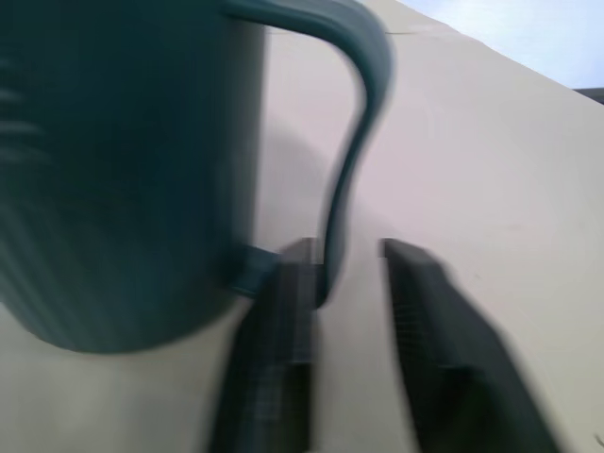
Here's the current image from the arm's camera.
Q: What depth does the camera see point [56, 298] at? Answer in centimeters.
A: approximately 8.2 cm
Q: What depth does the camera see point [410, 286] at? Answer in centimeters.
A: approximately 7.5 cm
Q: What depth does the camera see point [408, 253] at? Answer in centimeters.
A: approximately 8.2 cm
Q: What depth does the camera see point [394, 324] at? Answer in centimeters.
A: approximately 8.0 cm
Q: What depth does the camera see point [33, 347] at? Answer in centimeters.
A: approximately 9.6 cm
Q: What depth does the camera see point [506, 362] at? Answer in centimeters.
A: approximately 6.2 cm
